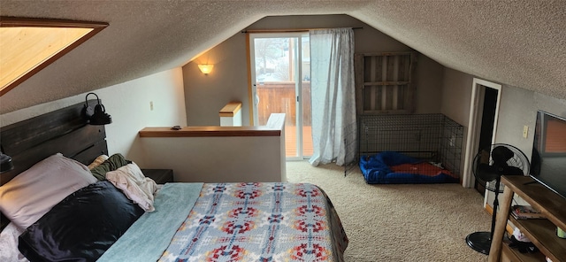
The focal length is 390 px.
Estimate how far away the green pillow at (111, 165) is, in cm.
297.5
